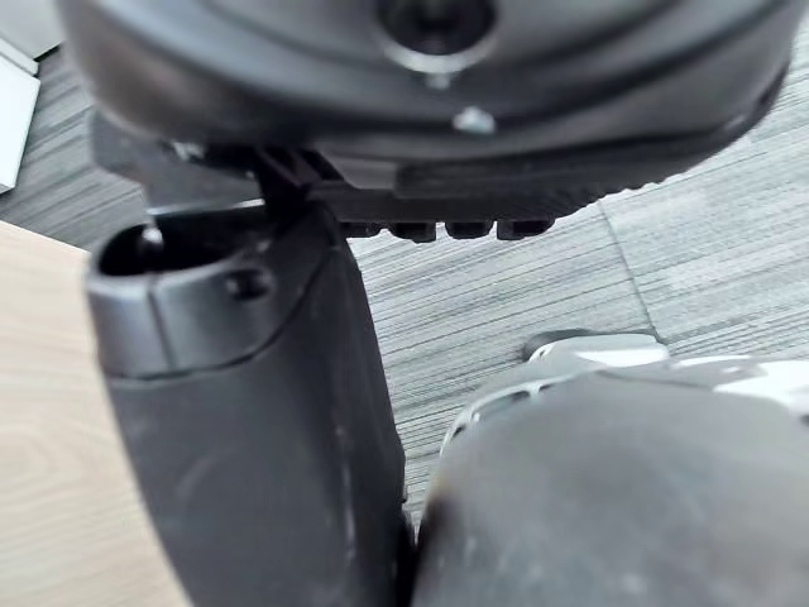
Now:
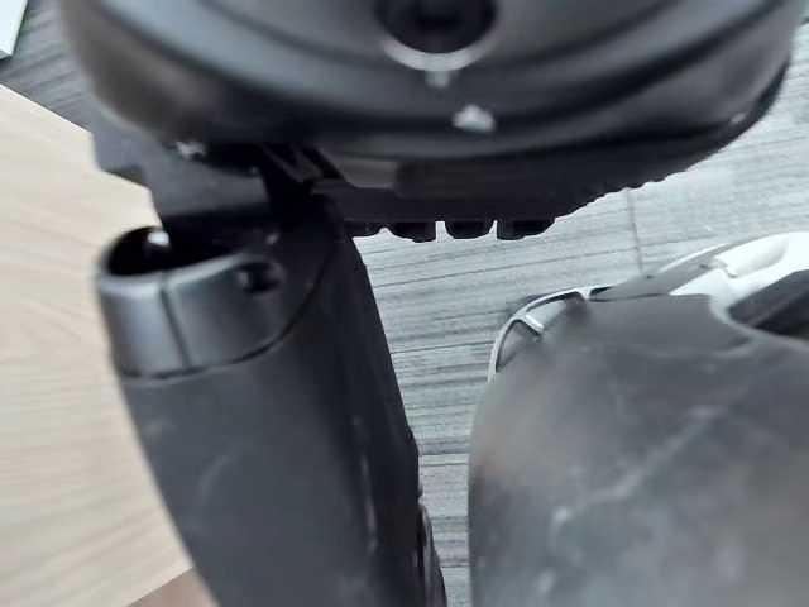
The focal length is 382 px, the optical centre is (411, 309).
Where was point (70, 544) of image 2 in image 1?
out of view
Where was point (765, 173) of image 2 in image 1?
[735, 191]
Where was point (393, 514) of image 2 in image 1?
on the gripper
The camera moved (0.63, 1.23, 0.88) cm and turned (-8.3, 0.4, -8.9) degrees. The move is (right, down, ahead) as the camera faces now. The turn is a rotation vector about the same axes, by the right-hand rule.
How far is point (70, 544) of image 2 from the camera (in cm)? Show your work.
Same point in image 1: out of view, so can't triangulate
Estimated depth: about 30.3 cm
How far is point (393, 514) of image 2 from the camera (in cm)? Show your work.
Same point in image 1: it moves with the camera, so can't triangulate
Estimated depth: about 7.3 cm
